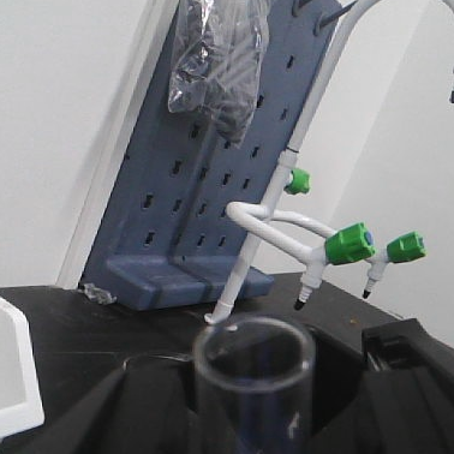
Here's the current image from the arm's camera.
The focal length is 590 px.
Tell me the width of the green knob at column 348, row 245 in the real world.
~5.3 cm
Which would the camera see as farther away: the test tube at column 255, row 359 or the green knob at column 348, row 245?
the green knob
